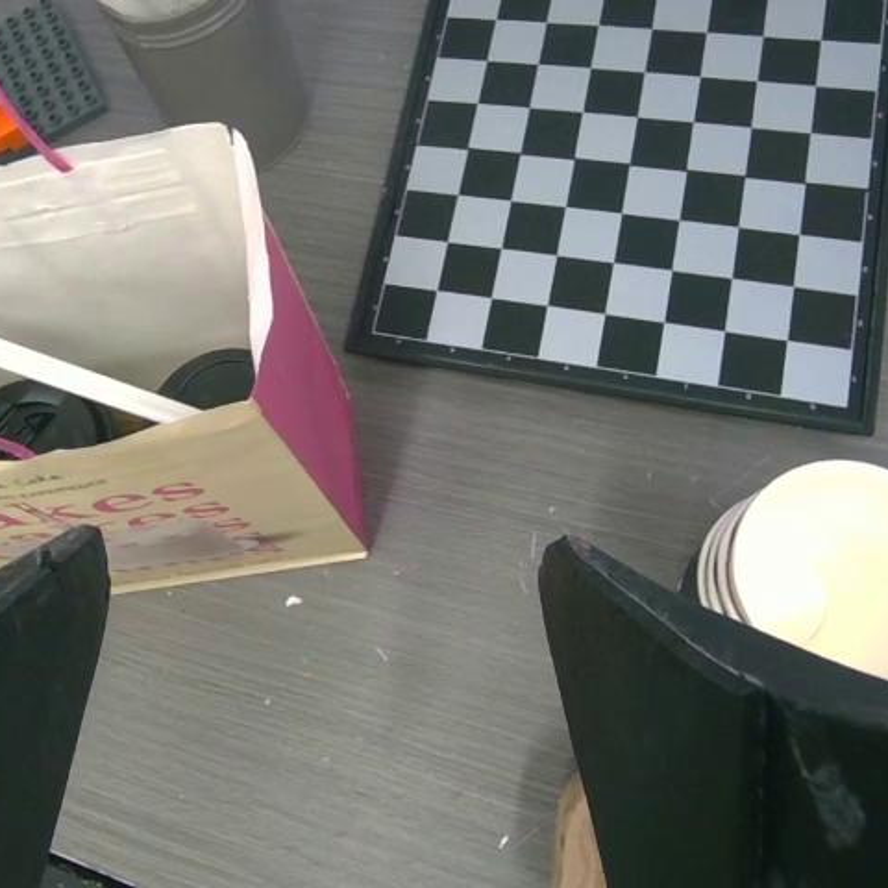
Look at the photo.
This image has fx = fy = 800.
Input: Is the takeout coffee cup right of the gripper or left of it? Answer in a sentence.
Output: The answer is right.
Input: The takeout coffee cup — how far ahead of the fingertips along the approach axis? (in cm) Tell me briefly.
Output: 8.9 centimeters more.
